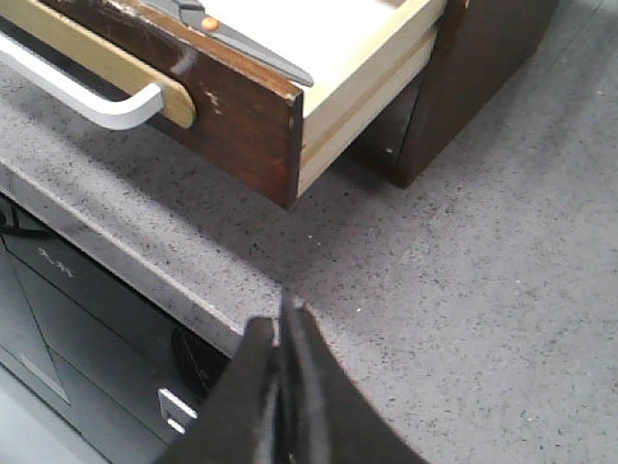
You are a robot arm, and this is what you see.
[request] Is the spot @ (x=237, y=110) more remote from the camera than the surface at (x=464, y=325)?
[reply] Nope.
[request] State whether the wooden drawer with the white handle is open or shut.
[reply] It is open.
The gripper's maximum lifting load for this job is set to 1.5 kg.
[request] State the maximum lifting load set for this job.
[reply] The maximum lifting load is set to 1.5 kg.
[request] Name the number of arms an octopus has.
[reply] An octopus has eight arms.
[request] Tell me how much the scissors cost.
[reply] I can't tell the price of the scissors from the photo.
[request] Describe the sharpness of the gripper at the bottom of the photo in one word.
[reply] Blurry
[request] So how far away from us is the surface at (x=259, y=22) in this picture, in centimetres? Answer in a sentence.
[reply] Seen from the camera, the surface at (x=259, y=22) lies at a depth of 39.4 cm.
